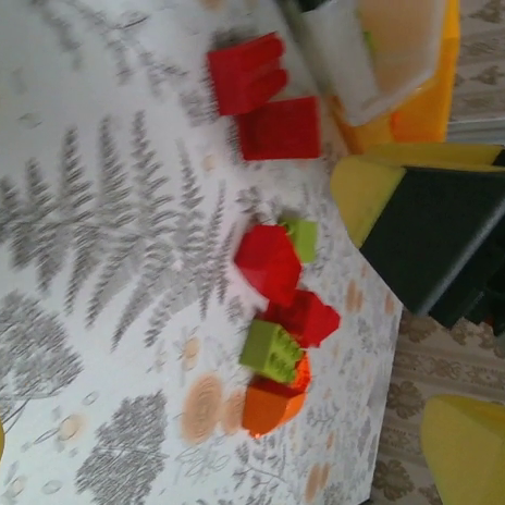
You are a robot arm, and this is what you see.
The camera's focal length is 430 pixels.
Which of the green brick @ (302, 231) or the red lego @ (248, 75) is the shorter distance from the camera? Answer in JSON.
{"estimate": "red lego"}
